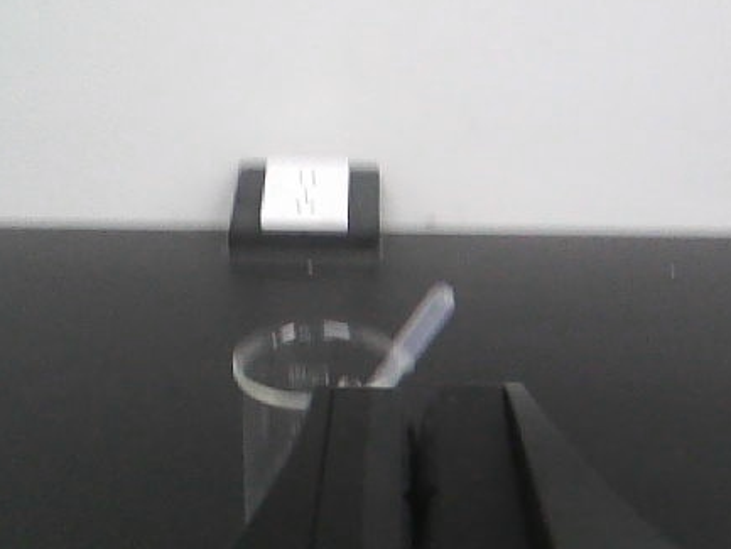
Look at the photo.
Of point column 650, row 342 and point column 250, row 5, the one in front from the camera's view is point column 650, row 342.
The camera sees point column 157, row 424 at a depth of 0.526 m.
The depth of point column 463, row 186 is 0.899 m.
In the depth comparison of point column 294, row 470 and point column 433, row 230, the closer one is point column 294, row 470.
